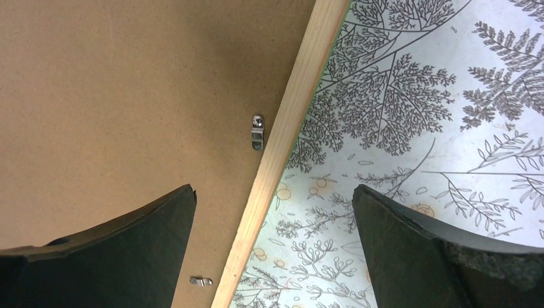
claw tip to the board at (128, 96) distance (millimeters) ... 128
